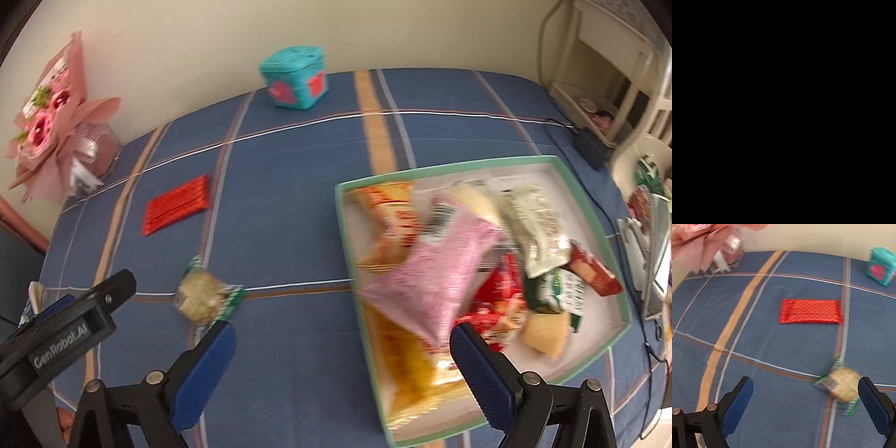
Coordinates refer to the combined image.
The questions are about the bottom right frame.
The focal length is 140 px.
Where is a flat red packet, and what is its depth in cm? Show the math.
Location: (810, 314)
Opposite edges: (779, 311), (841, 311)
Apparent size = 841 − 779 = 62 px
Actual size ≈ 12.4 cm
Depth = focal length × actual size ÷ apparent size = 140 × 12.4 ÷ 62 = 28.0 cm
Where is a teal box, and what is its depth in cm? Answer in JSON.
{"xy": [882, 265], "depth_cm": 27.8}
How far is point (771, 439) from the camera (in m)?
0.171
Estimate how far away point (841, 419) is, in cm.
18.6
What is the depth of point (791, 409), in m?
0.195
